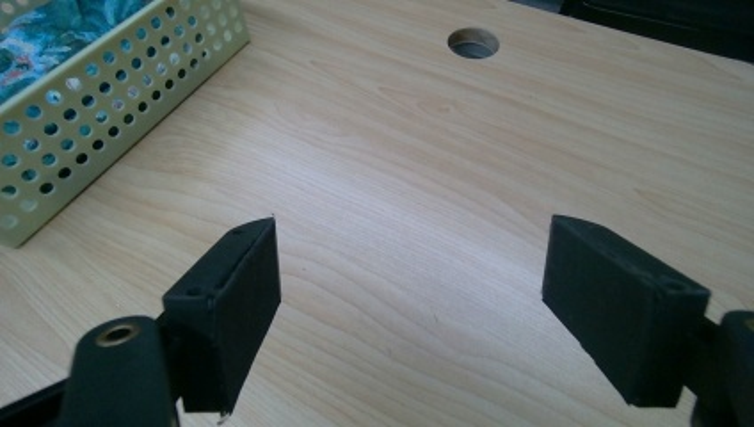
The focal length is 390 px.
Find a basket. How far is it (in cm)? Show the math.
Position in the image: (88, 111)
Opposite edges: (66, 62), (135, 140)
Apparent size = sqrt((135 - 66)^2 + (140 - 62)^2) = 104 px
Actual size: about 7.6 cm
Depth = focal length * actual size / apparent size = 390 * 7.6 / 104 = 28.5 cm
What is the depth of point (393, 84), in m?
0.348
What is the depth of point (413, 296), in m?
0.245
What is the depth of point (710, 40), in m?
0.797
